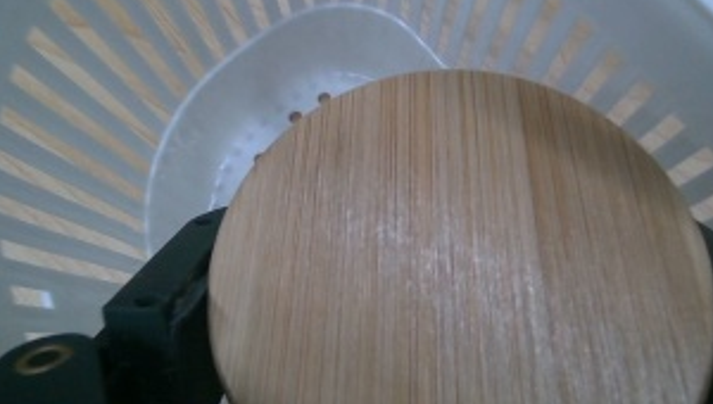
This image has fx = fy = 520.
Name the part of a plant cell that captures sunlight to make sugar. The chloroplast captures sunlight to make sugar.
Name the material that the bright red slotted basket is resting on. The slotted basket is whitish, not red.
Give me the range from the camera to the point at (x=200, y=374). [cm] No need to be exact. Approx. 7 cm
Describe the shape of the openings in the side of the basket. The openings are long, narrow slots.
Find the distance between the wooden disc @ (x=459, y=279) and the point at (x=51, y=274). [cm] No need to be exact. Approx. 8 cm
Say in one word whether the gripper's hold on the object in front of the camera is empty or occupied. Occupied
Which is at less depth: the point at (x=205, y=112) or the wooden disc @ (x=459, y=279)? The wooden disc @ (x=459, y=279)
I need the actual distance from the point at (x=379, y=305) to the point at (x=22, y=165), not the on-screen one. [cm] No need to be exact. Approx. 7 cm
